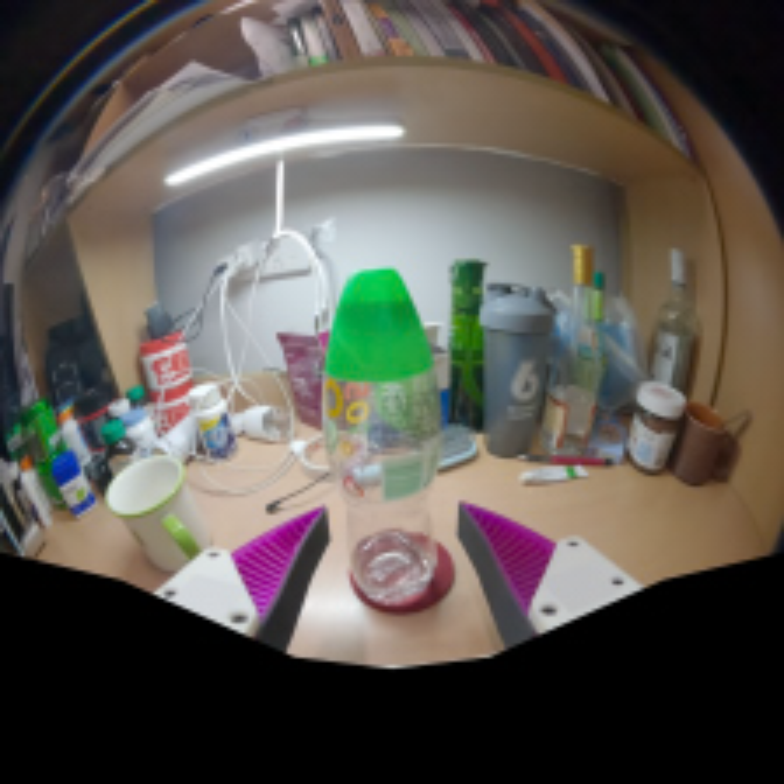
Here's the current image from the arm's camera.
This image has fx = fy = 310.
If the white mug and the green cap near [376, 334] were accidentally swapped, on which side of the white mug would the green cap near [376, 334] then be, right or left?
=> left
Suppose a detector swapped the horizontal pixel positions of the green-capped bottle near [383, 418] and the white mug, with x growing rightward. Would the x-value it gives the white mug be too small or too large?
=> too large
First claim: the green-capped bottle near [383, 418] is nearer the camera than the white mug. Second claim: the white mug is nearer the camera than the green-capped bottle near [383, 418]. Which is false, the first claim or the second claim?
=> the second claim
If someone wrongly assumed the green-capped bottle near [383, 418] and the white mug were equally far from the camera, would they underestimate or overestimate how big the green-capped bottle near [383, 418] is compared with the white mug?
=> overestimate
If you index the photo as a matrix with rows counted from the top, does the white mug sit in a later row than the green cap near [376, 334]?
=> yes
